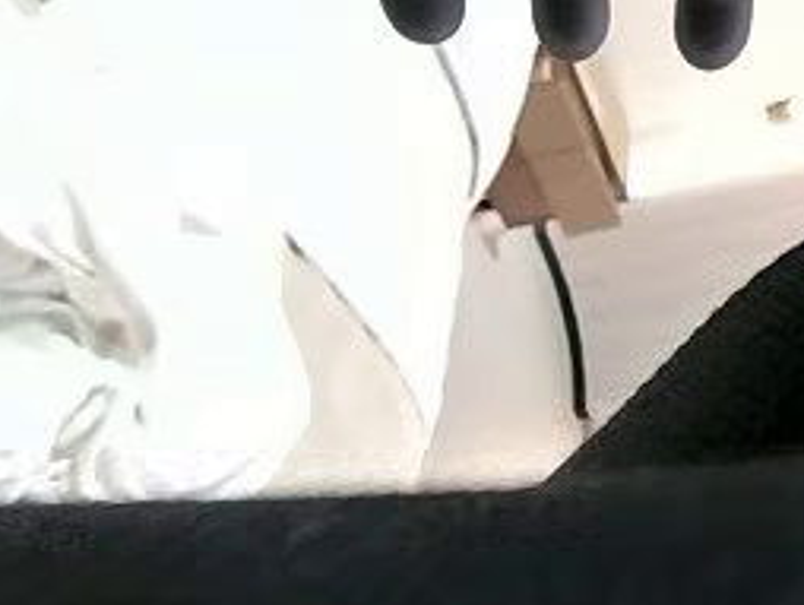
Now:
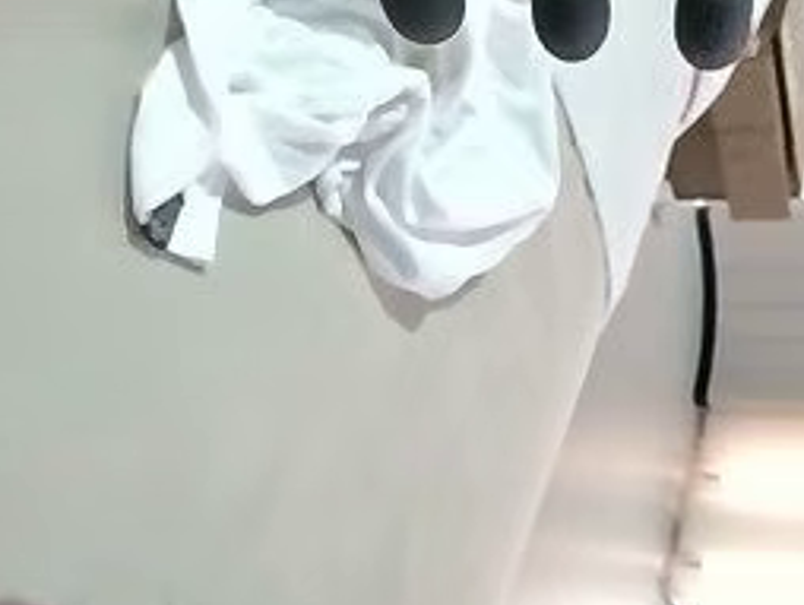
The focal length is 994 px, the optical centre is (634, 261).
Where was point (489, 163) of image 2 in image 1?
[224, 398]
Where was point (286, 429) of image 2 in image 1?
out of view
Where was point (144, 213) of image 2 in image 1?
out of view
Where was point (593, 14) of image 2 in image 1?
on the gripper
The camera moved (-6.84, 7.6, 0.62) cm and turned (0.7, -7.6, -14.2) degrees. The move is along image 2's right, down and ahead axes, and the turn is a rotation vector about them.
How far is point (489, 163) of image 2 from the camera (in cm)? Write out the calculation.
Same point in image 1: (224, 398)
Lens distortion: small
Corrected for the turn = (224, 398) rotated by (-0.7, 7.6, 14.2) degrees = (348, 319)
Disparity in y = 319 − 163 = 156 px
Pixels from centre = 319 − 261 = 58 px
Depth = (focal length × move down − pixels from centre × move ahead) / disparity = (994 × 7.6 − 58 × 0.62) / 156 = (7554.4 − 35.96) / 156 = 7518.44 / 156 = 48.2 cm
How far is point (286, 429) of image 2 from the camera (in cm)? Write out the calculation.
Same point in image 1: out of view, so can't triangulate
Estimated depth ≈ 41.8 cm
